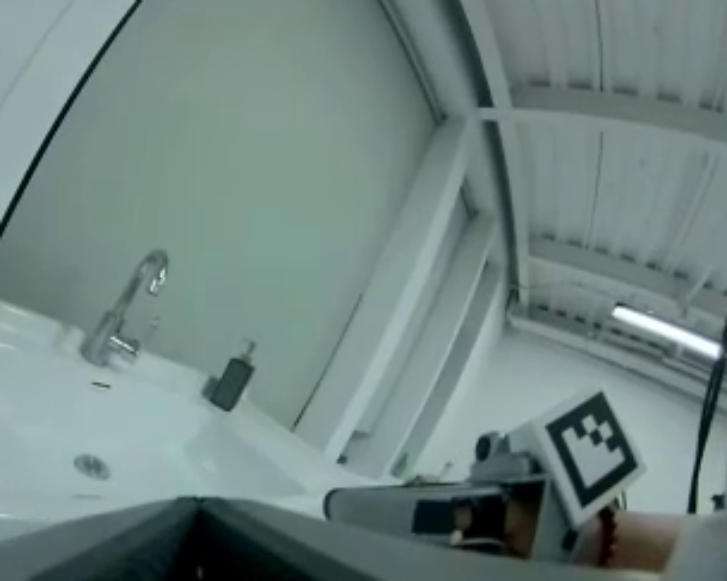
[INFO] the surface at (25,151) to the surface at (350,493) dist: 67.4 cm
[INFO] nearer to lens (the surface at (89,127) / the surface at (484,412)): The surface at (89,127)
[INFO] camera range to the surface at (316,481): 66.0 cm
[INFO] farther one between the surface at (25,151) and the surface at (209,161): The surface at (209,161)
